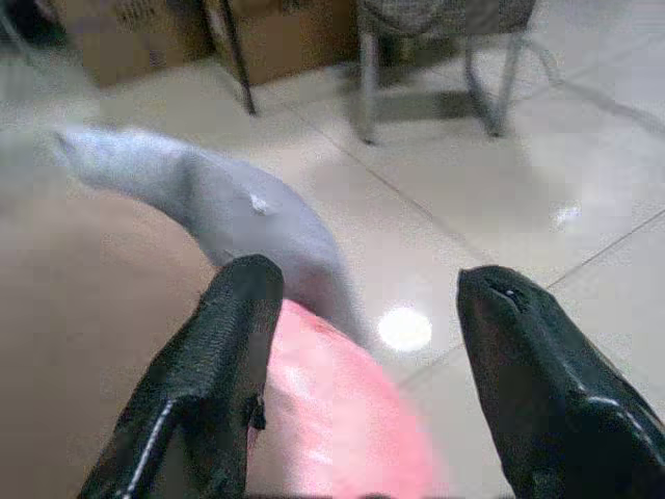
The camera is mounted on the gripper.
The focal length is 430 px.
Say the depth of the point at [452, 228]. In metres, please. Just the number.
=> 0.958
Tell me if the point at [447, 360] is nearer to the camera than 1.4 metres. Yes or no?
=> yes
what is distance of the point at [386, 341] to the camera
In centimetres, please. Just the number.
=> 79.1
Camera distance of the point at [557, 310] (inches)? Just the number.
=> 3.0
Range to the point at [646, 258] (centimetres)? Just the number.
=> 87.0
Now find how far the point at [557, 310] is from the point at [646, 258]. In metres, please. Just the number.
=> 0.998
